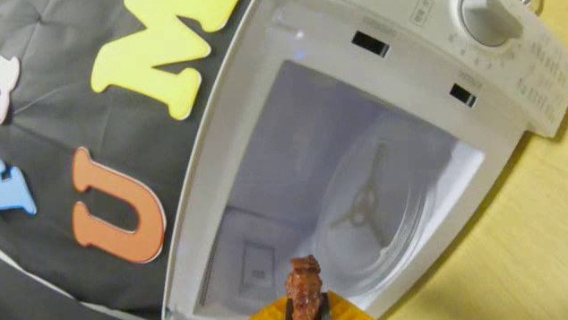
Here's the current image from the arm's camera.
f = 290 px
> Work out how far the point at (134, 156) is from the camera's viewpoint.
Around 57.7 centimetres.
> How far away does the point at (88, 158) sit from the point where this was shot?
Around 57.2 centimetres.
> Length of the straight line joining the point at (158, 131) and the point at (88, 158)?
Around 21.2 centimetres.
> Out of the point at (513, 294) and the point at (54, 167), which is closer in?
The point at (513, 294).
